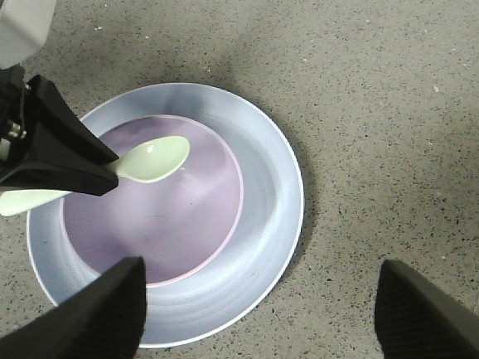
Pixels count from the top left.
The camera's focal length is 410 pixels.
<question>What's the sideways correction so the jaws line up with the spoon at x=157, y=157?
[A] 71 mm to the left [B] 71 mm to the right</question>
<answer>A</answer>
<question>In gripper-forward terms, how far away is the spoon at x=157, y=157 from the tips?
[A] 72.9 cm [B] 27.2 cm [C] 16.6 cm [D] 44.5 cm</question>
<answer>C</answer>
